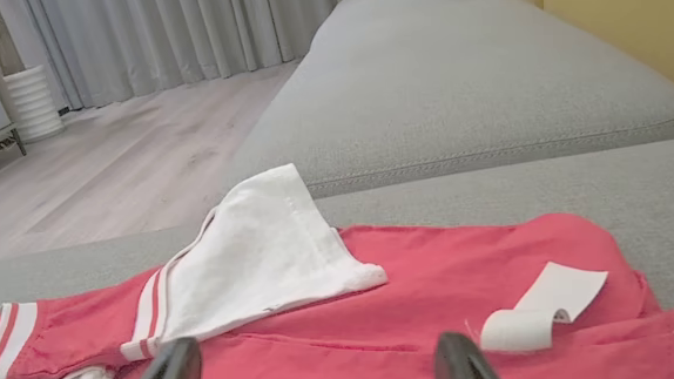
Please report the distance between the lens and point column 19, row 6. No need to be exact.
~3.8 m
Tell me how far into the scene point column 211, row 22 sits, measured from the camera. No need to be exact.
~3.8 m
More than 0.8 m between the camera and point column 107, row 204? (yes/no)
yes
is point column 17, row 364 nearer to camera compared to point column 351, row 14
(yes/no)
yes
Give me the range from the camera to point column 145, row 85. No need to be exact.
~4.0 m
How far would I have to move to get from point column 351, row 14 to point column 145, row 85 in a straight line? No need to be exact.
~2.5 m
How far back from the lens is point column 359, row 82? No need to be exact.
~0.9 m
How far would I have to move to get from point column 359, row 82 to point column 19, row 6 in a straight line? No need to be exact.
~3.7 m
